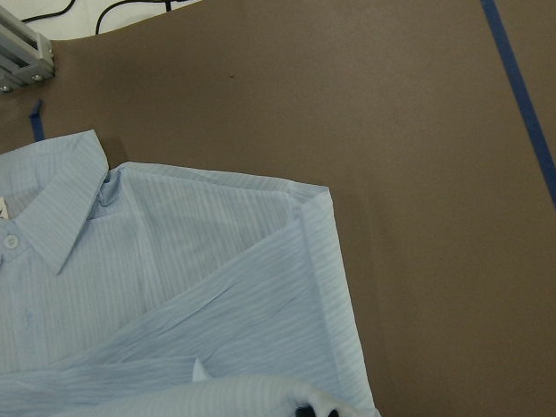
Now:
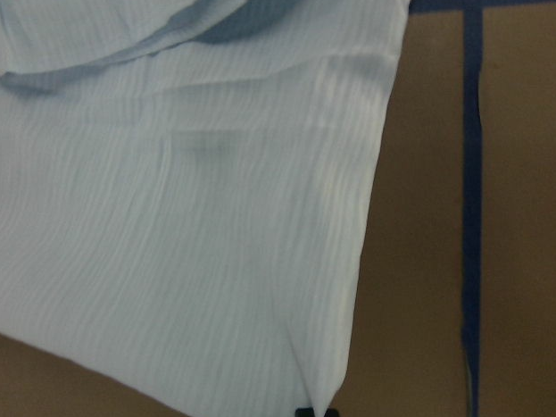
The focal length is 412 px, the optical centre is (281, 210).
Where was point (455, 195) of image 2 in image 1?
out of view
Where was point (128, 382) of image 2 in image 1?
out of view
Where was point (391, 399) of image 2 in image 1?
out of view
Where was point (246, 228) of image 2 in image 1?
out of view
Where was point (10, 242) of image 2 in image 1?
out of view
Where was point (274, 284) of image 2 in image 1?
out of view
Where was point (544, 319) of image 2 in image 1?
out of view
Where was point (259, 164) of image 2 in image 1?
out of view
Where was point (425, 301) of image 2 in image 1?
out of view
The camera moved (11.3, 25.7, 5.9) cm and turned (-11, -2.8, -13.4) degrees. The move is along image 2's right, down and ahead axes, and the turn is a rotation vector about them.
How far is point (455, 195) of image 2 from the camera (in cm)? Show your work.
In image 1: out of view, so can't triangulate
Depth by eye ~ 22.6 cm
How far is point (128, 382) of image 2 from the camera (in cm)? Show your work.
In image 1: out of view, so can't triangulate
Depth by eye ~ 23.2 cm
